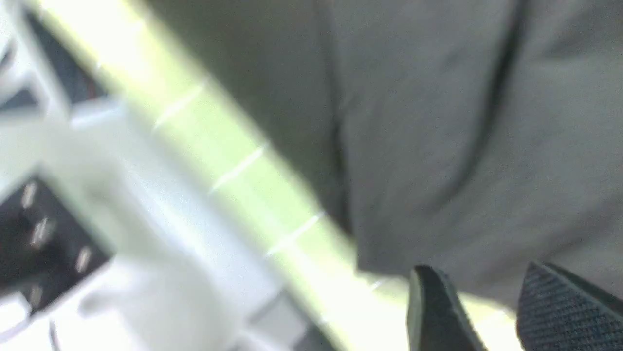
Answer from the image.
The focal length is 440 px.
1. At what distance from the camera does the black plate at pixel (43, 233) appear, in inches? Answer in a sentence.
Looking through the camera, the black plate at pixel (43, 233) is about 10.2 in away.
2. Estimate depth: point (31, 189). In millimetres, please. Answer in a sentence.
The distance from the camera to point (31, 189) is 260 mm.
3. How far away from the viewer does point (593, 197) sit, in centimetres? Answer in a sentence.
Point (593, 197) is at a depth of 22.5 cm.
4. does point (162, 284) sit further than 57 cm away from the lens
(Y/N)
N
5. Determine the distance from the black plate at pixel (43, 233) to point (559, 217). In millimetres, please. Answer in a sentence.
The black plate at pixel (43, 233) and point (559, 217) sit about 287 mm from each other.
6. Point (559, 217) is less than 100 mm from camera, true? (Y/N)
N
